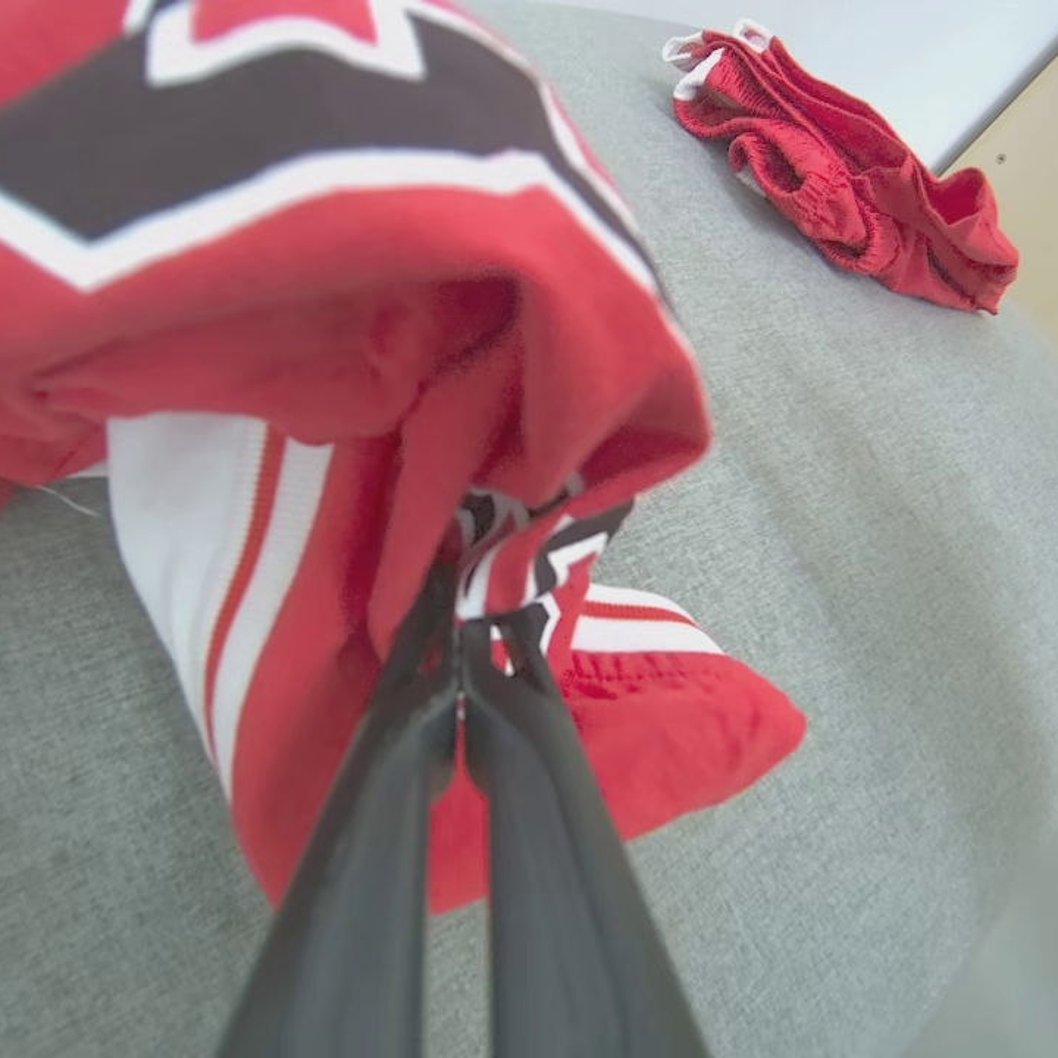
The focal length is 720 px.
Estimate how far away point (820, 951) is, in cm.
16.2
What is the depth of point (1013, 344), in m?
0.381
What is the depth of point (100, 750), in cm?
12.2
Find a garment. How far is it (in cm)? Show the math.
Position in the image: (901, 225)
Endpoints: (798, 227), (874, 112)
Span in pixels = √((874 − 798)² + (227 − 112)²) = 138 px
Actual span ≈ 5.7 cm
Distance = focal length × actual span ÷ span in pixels = 720 × 5.7 ÷ 138 = 29.7 cm
